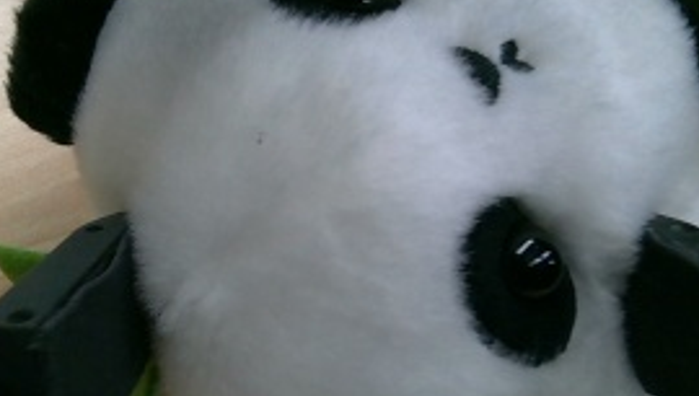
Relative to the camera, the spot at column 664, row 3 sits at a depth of 9.0 centimetres.
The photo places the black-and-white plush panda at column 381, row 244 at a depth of 7.4 centimetres.
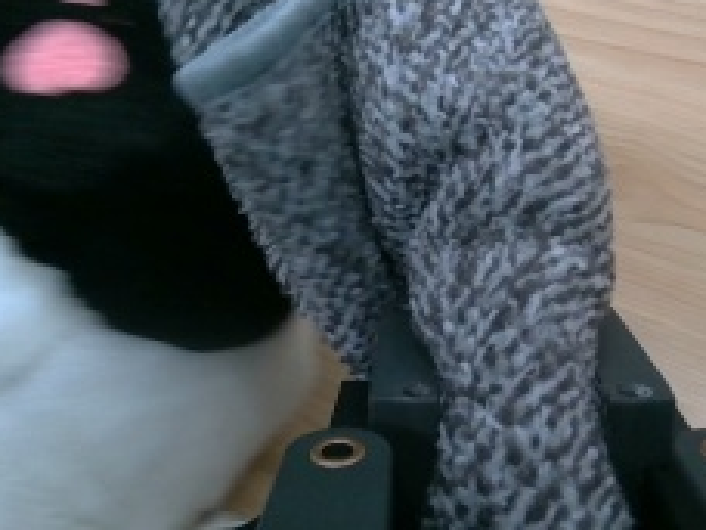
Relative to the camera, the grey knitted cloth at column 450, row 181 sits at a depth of 8.2 centimetres.
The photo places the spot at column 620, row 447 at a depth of 7.0 centimetres.
